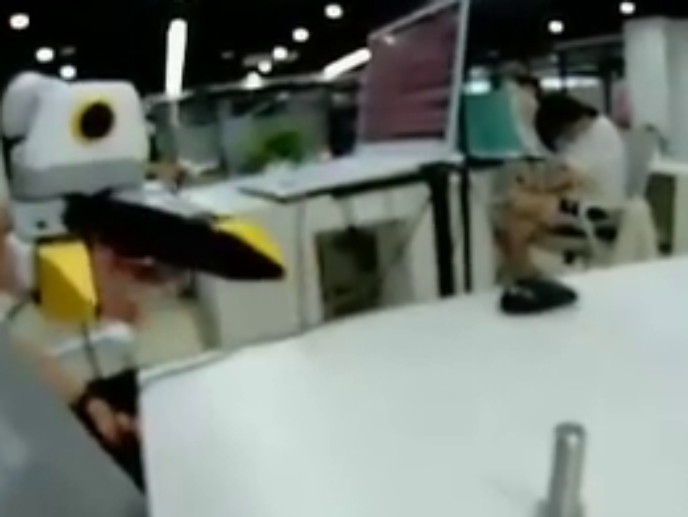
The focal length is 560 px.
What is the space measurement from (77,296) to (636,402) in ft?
1.351

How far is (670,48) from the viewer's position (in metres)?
3.712

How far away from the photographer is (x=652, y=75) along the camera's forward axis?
383.2 centimetres

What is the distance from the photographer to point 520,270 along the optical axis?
2.428 meters

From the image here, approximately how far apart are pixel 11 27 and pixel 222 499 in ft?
13.977

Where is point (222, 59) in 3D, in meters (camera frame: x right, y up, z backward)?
(-1.071, 1.842, -4.774)

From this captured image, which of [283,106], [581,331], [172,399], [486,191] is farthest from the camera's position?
[283,106]

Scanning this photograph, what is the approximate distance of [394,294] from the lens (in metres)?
2.486

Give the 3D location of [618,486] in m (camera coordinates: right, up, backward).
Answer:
(0.175, -0.136, -0.301)

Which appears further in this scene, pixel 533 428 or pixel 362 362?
pixel 362 362

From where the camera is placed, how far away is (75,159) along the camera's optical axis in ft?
0.966

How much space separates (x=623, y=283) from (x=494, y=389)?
0.401 meters

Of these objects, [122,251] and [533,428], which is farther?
[533,428]

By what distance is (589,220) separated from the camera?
2.183m

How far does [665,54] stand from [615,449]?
4.476 meters

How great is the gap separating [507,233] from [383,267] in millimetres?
576

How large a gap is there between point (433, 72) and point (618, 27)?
14.143 feet

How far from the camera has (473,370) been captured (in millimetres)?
497

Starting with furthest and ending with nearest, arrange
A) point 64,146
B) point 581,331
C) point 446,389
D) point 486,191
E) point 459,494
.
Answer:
point 486,191 > point 581,331 > point 446,389 > point 459,494 > point 64,146

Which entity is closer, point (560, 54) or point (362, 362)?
point (362, 362)

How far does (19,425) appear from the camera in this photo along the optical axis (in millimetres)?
270

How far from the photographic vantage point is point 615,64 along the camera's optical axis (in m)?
4.212

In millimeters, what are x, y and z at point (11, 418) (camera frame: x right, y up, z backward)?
(-188, -78, -266)
